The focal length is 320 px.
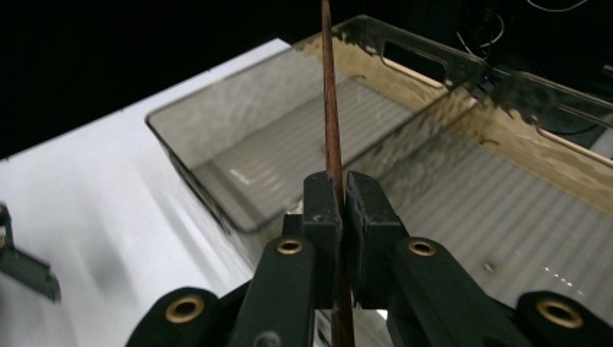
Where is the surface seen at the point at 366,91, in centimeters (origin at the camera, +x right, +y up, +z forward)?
(7.3, 9.9, 38.0)

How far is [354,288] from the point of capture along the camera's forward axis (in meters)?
0.079

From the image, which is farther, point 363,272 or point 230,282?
point 230,282

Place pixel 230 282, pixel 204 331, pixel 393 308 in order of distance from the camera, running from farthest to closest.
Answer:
1. pixel 230 282
2. pixel 393 308
3. pixel 204 331

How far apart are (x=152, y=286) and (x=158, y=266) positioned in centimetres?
1.6

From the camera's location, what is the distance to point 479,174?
0.288 m

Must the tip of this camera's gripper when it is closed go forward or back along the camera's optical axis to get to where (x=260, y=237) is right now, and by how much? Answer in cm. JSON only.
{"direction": "forward", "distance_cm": 6.7}

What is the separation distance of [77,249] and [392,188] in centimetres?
26.7

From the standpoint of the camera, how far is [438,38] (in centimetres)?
119.2

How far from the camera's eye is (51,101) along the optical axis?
0.493 m

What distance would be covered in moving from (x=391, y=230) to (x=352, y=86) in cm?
34.2

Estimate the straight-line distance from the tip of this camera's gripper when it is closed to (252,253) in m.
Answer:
0.106

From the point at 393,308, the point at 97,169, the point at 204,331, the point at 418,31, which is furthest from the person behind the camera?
the point at 418,31

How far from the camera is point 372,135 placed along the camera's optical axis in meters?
0.331

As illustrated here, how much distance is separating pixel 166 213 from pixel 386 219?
257 millimetres

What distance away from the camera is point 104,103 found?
54.5cm

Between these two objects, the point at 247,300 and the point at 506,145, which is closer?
the point at 247,300

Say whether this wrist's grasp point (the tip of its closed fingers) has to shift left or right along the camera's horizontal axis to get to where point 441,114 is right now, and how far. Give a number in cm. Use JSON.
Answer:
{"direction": "right", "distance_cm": 10.5}

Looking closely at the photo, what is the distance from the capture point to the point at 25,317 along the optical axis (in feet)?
0.761

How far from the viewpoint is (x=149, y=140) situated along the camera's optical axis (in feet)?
1.154

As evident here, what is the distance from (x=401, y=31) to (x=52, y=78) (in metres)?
0.513

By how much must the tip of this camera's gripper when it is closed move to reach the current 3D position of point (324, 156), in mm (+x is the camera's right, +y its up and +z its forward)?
(9, 23, 202)

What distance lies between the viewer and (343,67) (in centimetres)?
38.7

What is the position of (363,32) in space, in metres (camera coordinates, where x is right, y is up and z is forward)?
(0.066, 0.163, 0.363)

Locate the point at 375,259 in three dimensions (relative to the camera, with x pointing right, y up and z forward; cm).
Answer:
(1.6, -2.0, 7.4)

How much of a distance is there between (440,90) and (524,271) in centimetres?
18.8

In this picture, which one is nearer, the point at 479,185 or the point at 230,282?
the point at 230,282
